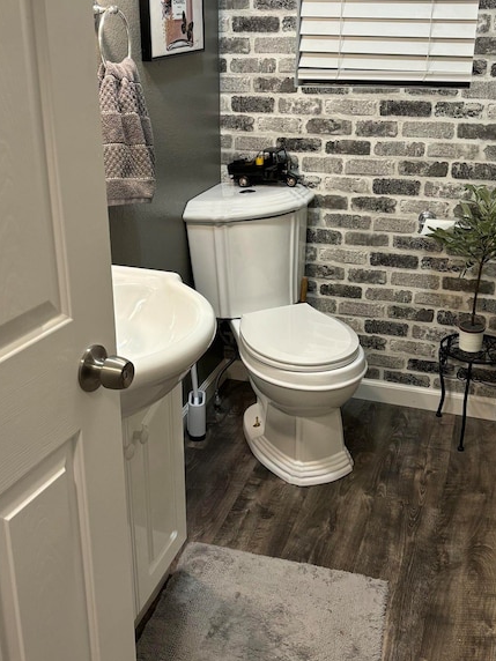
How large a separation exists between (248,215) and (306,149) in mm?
448

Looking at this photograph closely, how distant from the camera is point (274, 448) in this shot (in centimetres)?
265

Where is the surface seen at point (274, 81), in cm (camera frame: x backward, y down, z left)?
(-280, -97, -10)

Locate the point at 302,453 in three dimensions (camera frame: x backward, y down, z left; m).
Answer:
(-2.58, 0.43, -0.19)

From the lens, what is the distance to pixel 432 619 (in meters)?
1.99

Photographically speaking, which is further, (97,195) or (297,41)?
(297,41)

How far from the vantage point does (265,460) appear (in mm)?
2642

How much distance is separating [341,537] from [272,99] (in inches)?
64.9

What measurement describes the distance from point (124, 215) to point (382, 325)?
1276mm

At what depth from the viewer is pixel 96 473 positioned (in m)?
1.23

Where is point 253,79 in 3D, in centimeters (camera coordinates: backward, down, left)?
(-282, -99, -2)

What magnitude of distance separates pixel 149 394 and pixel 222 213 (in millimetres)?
1268

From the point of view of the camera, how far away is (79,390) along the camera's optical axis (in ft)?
3.68

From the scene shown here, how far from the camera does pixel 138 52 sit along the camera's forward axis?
2.17 metres

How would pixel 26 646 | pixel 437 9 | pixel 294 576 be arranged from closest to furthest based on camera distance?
1. pixel 26 646
2. pixel 294 576
3. pixel 437 9

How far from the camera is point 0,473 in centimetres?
96

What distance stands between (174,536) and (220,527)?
12.7 inches

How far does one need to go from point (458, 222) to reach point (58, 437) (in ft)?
6.56

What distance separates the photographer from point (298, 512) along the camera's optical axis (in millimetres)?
2410

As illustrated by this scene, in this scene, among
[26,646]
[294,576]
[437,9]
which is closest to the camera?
[26,646]

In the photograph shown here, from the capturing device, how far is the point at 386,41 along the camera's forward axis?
264 centimetres

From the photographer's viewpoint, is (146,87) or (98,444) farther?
(146,87)
